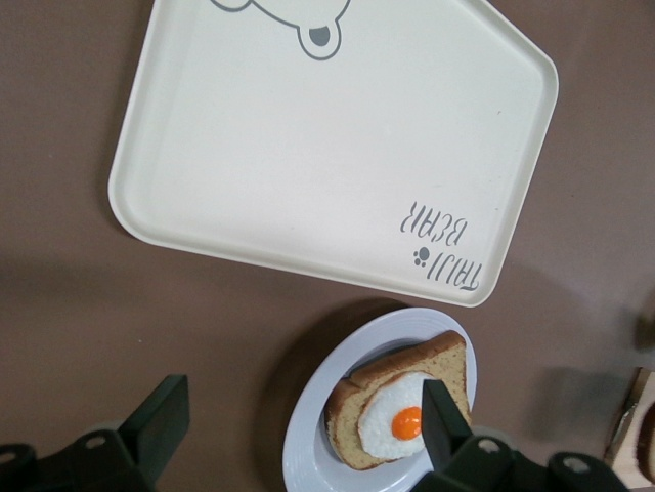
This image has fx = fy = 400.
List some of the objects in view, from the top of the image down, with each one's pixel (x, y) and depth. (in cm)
- white rectangular tray: [395, 146]; 33.6 cm
- toast bread slice: [442, 357]; 35.8 cm
- fried egg: [389, 422]; 34.9 cm
- white plate: [310, 463]; 32.7 cm

